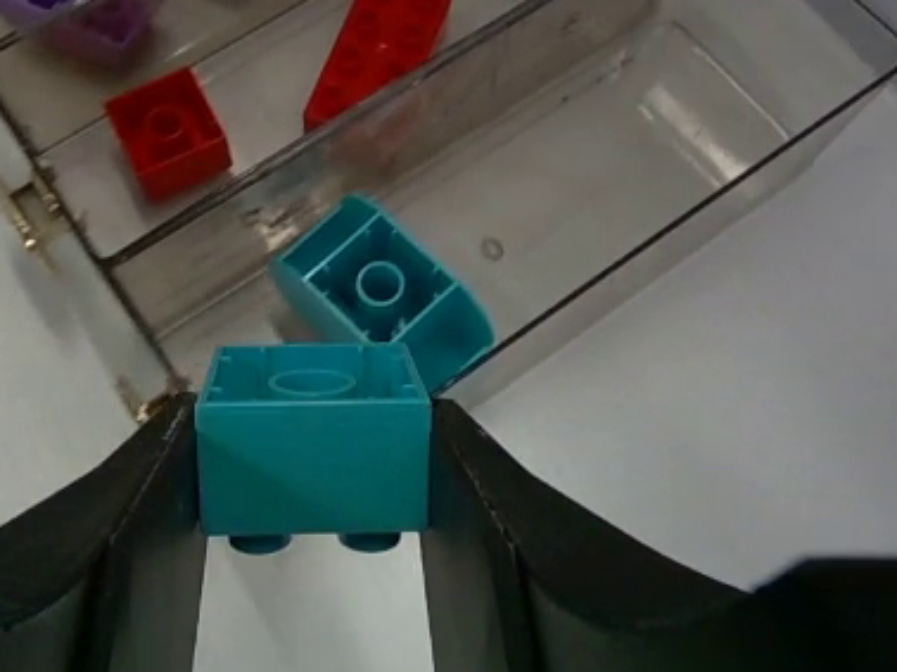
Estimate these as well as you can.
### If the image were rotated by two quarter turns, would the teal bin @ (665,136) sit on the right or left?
left

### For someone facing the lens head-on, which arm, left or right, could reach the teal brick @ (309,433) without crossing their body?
right

